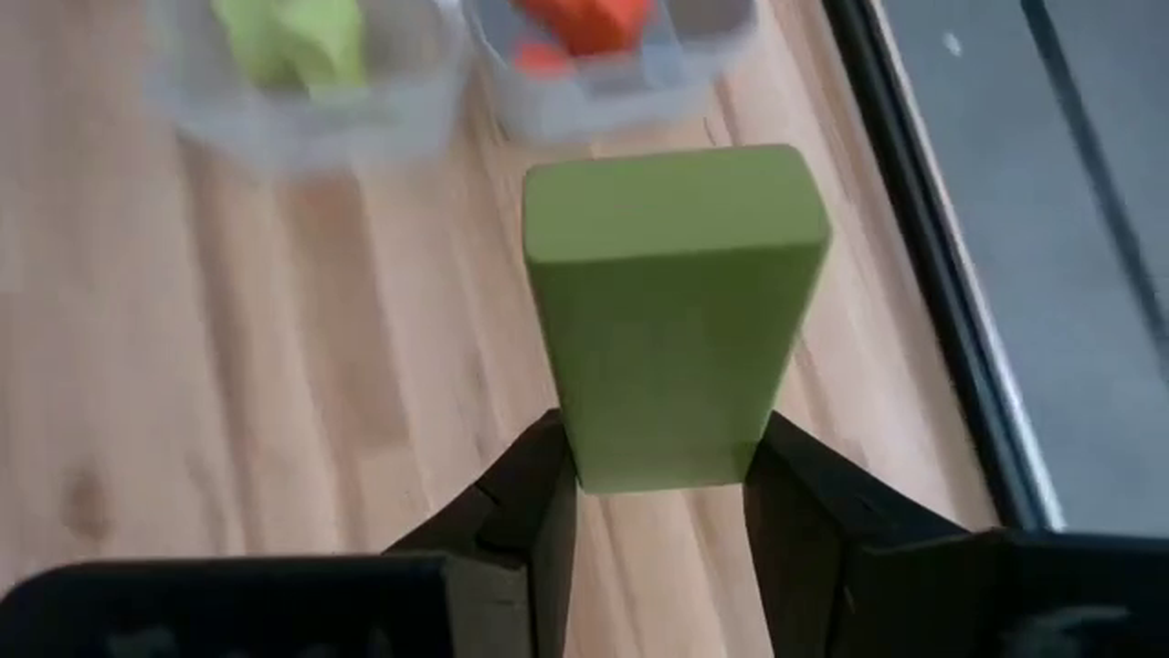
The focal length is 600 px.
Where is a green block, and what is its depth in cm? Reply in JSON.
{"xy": [676, 240], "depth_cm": 5.8}
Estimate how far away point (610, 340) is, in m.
0.07
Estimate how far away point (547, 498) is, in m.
0.07
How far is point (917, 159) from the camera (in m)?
0.38
